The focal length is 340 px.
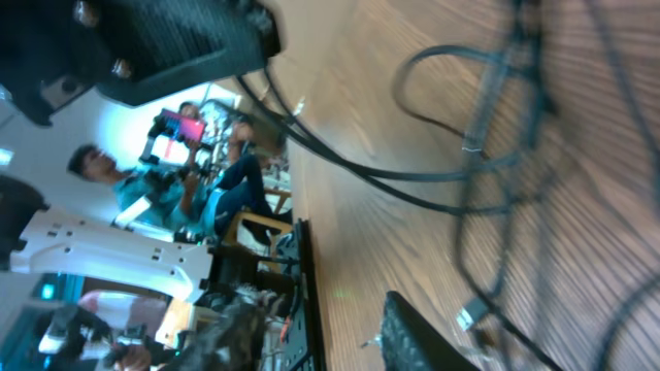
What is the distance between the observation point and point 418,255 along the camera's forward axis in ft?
1.117

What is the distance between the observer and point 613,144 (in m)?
0.214

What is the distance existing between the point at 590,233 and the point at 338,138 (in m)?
0.451

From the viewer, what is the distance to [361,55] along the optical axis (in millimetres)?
651

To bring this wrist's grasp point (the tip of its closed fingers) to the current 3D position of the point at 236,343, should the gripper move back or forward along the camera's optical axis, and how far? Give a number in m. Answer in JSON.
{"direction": "back", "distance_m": 0.031}

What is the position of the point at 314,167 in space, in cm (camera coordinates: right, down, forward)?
(-2.6, -3.3, 68.3)

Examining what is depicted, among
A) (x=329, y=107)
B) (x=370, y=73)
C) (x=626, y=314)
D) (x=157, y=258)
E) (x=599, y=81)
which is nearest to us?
(x=626, y=314)

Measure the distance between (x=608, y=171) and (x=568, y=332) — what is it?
104mm

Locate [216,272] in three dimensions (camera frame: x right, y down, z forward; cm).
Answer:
(-14.5, 11.6, 43.5)

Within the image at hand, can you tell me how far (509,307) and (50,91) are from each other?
295 mm

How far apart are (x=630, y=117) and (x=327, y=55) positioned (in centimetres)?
72.4

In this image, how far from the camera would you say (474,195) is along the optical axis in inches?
11.85

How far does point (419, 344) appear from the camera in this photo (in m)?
0.064

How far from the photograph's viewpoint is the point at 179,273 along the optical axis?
0.414 meters

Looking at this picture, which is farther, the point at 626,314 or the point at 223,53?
the point at 626,314

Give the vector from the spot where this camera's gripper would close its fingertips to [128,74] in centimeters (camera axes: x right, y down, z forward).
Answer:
(-7.8, -7.8, 3.5)

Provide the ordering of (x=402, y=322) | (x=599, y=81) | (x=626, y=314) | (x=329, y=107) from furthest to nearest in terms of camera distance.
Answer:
(x=329, y=107)
(x=599, y=81)
(x=626, y=314)
(x=402, y=322)

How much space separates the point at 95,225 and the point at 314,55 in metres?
0.639

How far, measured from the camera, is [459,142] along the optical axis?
1.113 feet

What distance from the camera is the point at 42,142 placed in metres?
2.957

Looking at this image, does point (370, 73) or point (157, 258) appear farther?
point (370, 73)

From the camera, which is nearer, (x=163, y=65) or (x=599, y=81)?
(x=163, y=65)

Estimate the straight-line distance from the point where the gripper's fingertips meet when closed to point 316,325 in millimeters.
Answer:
413

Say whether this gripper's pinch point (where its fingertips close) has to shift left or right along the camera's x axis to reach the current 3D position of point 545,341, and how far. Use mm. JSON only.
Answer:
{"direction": "right", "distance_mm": 141}

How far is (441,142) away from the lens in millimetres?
362

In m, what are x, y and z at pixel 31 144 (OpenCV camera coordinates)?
(-2.608, -0.344, 2.923)

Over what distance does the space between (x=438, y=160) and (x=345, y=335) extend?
0.237 meters
